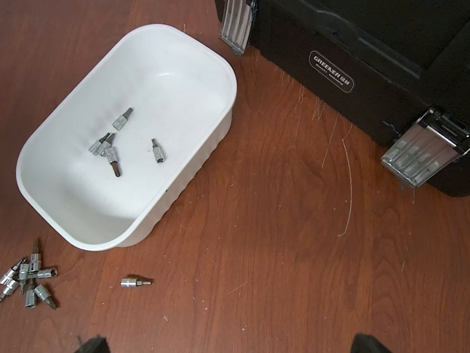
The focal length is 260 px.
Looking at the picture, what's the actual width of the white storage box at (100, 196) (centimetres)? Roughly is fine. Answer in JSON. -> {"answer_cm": 17}
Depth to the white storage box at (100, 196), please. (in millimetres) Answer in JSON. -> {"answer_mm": 324}
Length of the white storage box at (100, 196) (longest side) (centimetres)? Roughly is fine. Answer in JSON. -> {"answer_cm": 25}
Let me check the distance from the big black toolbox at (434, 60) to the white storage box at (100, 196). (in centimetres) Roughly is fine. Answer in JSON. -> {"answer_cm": 36}
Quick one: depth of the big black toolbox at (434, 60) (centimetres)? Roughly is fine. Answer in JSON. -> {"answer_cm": 20}
